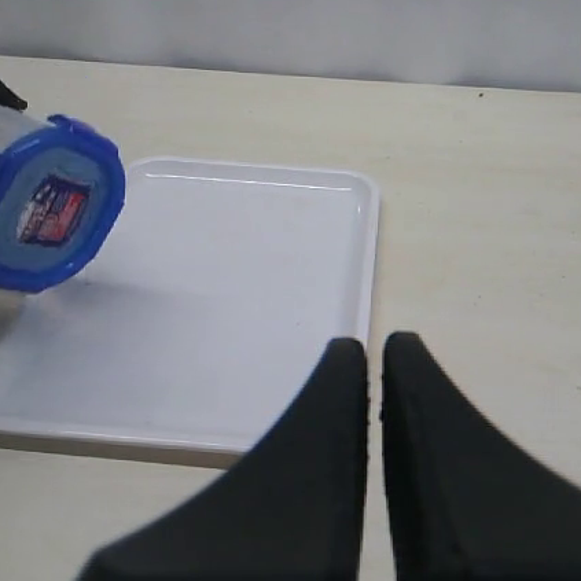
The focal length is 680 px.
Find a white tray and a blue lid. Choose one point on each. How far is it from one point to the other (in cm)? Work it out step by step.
White tray: pixel (181, 342), depth ≈ 39.5 cm
Blue lid: pixel (36, 206), depth ≈ 31.0 cm
Offset across the image ≈ 8.9 cm
Depth offset = 39.5 - 31.0 = 8.5 cm
Distance = sqrt(offset across the image^2 + depth offset^2) = sqrt(8.9^2 + 8.5^2) = 12.3 cm
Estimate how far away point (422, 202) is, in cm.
53.1
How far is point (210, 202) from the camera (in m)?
0.518
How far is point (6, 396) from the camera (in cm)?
35.8
